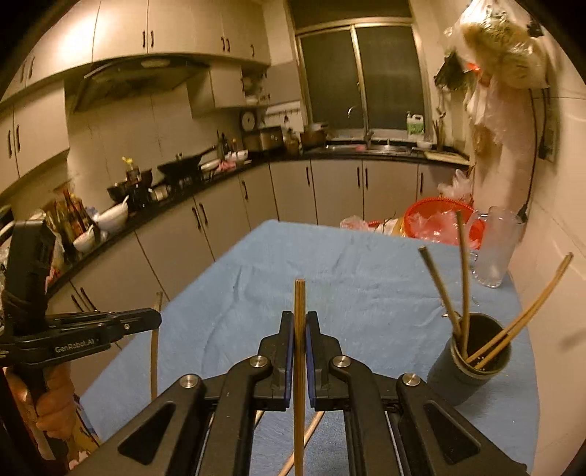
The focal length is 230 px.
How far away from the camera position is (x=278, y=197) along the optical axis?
5.765 ft

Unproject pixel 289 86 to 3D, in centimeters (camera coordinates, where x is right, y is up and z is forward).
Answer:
(-6.2, 158.9, 163.1)

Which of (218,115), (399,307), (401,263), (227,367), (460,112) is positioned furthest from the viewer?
(218,115)

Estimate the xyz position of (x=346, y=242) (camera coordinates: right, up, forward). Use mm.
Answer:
(122, 39, 537)

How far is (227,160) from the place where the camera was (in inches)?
58.98

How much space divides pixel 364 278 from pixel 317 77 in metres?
2.042

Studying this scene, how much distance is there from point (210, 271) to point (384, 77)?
2.013 metres

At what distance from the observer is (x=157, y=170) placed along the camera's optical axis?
1285 mm

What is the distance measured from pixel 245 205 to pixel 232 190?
165 mm

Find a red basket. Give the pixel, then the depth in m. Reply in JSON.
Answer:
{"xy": [440, 219], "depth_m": 0.596}

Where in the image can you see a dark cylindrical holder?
[471,361]

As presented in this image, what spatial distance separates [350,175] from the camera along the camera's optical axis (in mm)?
1397

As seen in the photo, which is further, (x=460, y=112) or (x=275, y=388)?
(x=460, y=112)

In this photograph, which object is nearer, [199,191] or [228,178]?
[199,191]

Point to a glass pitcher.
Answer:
[498, 248]

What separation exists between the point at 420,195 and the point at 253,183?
3.708ft

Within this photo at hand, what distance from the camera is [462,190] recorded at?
0.889m

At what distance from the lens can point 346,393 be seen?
0.222 ft

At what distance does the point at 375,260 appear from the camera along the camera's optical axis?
46.0cm

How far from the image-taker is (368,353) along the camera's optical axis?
286 millimetres
